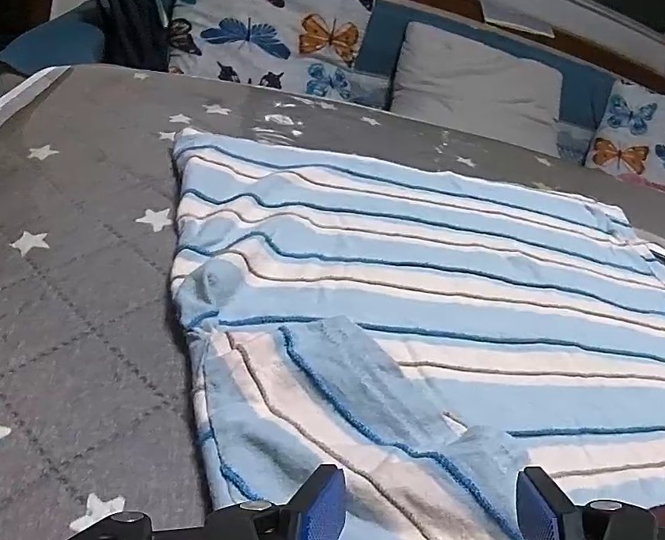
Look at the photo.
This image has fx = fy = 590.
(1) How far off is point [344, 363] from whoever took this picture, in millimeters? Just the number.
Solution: 227
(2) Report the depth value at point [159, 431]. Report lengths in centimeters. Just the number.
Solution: 20.2
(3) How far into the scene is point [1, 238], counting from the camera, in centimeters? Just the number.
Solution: 28.2
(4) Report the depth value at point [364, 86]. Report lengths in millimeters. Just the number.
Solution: 1860
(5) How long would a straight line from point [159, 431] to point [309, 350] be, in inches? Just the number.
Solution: 2.6
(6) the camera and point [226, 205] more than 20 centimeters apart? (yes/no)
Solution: Yes
